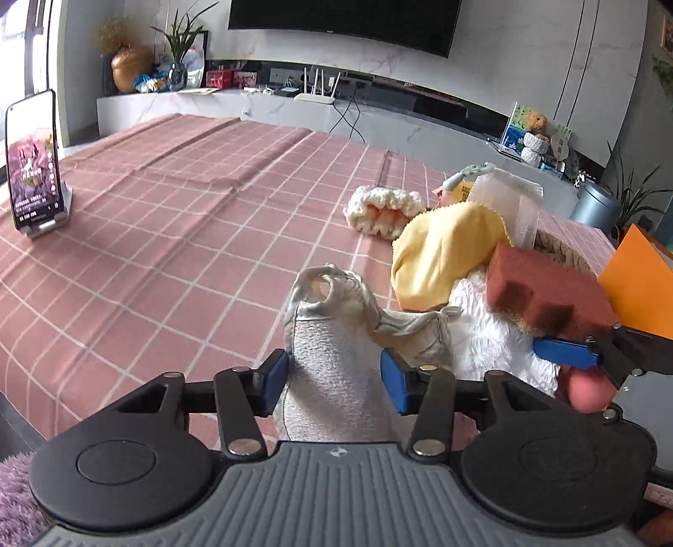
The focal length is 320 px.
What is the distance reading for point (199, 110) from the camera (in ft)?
4.670

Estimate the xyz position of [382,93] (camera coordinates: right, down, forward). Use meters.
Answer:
(0.237, -1.006, 1.447)

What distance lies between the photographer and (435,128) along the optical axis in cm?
133.3

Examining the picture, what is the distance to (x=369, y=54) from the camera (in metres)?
1.318

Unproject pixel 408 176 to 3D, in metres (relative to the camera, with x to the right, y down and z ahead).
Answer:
(0.113, -0.169, 0.479)

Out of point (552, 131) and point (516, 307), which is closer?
point (516, 307)

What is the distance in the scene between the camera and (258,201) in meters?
0.339

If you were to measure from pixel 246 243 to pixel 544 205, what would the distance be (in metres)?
1.642

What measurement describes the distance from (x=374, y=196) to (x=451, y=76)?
1.503m

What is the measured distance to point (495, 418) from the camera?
0.068 metres

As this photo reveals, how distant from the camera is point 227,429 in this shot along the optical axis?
0.211 feet

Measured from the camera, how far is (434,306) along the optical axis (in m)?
0.239

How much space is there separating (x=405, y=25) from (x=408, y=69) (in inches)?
10.25

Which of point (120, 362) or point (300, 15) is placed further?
point (300, 15)

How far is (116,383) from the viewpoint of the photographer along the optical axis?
0.155 m

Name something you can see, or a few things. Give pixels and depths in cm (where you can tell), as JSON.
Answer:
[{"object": "yellow cloth", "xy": [442, 252], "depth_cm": 22.7}, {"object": "table", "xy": [168, 219], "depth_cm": 28.8}, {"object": "pink ball", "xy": [584, 391], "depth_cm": 17.5}, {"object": "grey-white bib", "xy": [332, 358], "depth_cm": 12.8}, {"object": "phone", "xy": [31, 180]}]

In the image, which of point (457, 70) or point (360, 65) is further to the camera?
point (360, 65)

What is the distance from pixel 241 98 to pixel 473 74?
120.9 cm
